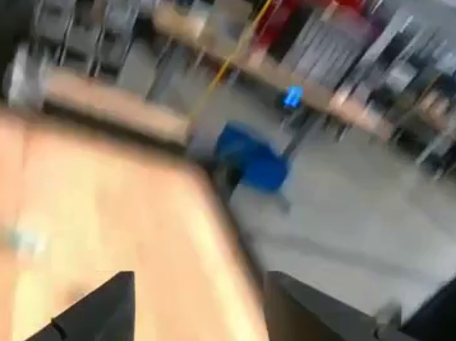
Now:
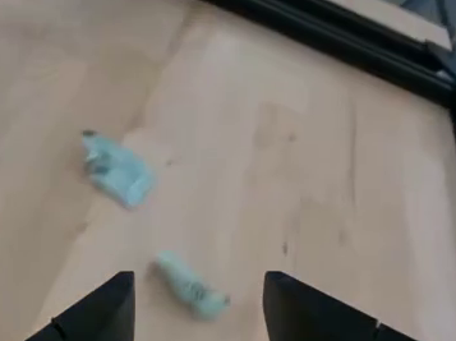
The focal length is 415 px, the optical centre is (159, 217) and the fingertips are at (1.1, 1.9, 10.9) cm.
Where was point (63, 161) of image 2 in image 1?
out of view
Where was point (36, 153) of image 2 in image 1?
out of view
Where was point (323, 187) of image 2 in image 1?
[146, 234]
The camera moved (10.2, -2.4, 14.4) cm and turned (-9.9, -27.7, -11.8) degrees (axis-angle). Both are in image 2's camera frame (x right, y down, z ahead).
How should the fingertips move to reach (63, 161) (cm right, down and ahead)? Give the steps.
In image 1: out of view, so can't triangulate
Estimated depth ≈ 27.4 cm
Right of the camera = (x − centre x) × depth / focal length = (63 − 159) × 27.4 / 415 = -6.3 cm
Down from the camera = (y − centre y) × depth / focal length = (161 − 217) × 27.4 / 415 = -3.7 cm
Offset = (right, down, depth) − fingertips = (-6.3, -3.7, 27.4) − (1.1, 1.9, 10.9) = (-7.4, -5.6, 16.5) cm
Between the fingers? no
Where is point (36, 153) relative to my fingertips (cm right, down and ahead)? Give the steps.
In image 1: out of view, so can't triangulate
Estimated depth ≈ 27.2 cm
Right of the camera = (x − centre x) × depth / focal length = (36 − 159) × 27.2 / 415 = -8.1 cm
Down from the camera = (y − centre y) × depth / focal length = (153 − 217) × 27.2 / 415 = -4.2 cm
Offset = (right, down, depth) − fingertips = (-8.1, -4.2, 27.2) − (1.1, 1.9, 10.9) = (-9.2, -6.1, 16.3) cm
Between the fingers? no
